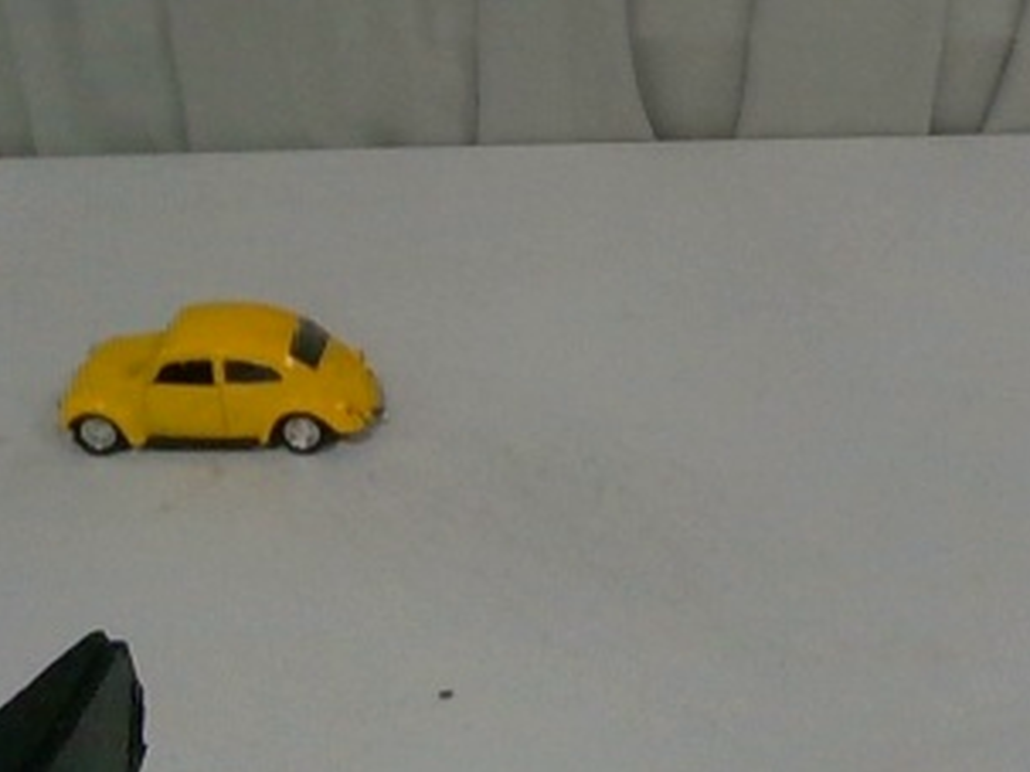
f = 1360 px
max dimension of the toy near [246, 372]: 11 cm.
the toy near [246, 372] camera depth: 50 cm.
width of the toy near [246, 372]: 5 cm.
